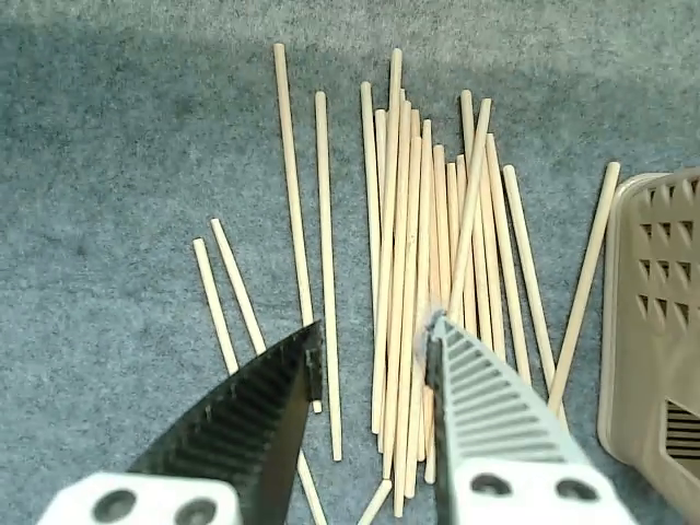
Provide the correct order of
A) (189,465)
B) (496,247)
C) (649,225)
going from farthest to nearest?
(496,247)
(649,225)
(189,465)

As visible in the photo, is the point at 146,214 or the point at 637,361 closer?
the point at 637,361

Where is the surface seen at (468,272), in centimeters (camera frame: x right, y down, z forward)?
(5.9, 0.5, 24.6)

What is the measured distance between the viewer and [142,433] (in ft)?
0.897

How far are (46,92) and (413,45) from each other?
198 mm

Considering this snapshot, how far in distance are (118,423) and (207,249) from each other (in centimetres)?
10.9

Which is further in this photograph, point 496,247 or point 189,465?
point 496,247

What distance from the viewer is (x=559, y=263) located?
247 millimetres

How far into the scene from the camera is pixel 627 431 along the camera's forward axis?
226 mm

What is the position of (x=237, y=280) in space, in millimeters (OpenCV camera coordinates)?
(-59, 9, 260)

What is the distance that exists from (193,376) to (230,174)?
0.111 m

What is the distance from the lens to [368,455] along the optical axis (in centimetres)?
26.1

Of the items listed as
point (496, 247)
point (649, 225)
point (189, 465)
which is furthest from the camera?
point (496, 247)

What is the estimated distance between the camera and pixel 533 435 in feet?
0.286

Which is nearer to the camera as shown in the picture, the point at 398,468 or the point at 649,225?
the point at 649,225

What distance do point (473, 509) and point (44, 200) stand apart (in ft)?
0.922

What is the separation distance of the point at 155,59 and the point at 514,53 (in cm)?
18.4

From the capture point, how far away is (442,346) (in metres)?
0.120

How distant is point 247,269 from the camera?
0.262m

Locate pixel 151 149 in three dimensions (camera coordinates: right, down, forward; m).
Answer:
(-0.105, -0.060, 0.264)

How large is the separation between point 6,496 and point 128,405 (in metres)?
0.095

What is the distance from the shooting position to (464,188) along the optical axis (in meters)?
0.244

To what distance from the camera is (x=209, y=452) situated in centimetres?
8.7
